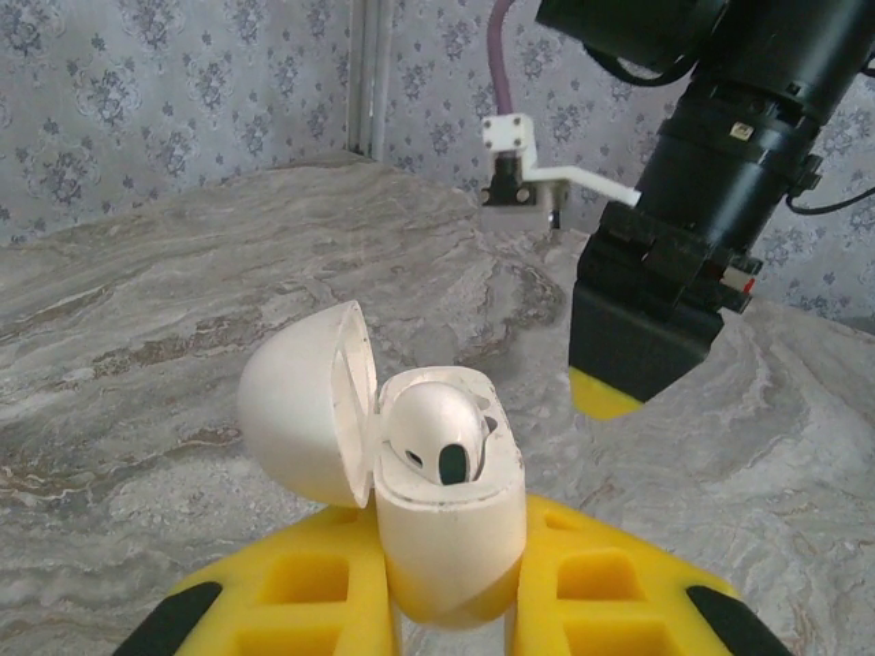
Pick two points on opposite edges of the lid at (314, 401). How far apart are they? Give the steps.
Physical size ≈ 1.8 cm
Edges: (238, 397), (373, 405)
Size in pixels = sqrt((373 - 238)^2 + (405 - 397)^2) = 135 px
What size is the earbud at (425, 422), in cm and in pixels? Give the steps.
Physical size ≈ 1.4 cm
Edges: (393, 401), (480, 458)
Size in pixels = sqrt((480 - 393)^2 + (458 - 401)^2) = 104 px
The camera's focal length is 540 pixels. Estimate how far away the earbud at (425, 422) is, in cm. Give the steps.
Depth = focal length * physical size / size in pixels = 540 * 1.4 / 104 = 7.3 cm
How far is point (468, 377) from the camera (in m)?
0.09
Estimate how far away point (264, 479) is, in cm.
29.8
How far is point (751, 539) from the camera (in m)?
0.31
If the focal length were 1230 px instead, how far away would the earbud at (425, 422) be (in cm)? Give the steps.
Depth = focal length * physical size / size in pixels = 1230 * 1.4 / 104 = 16.6 cm
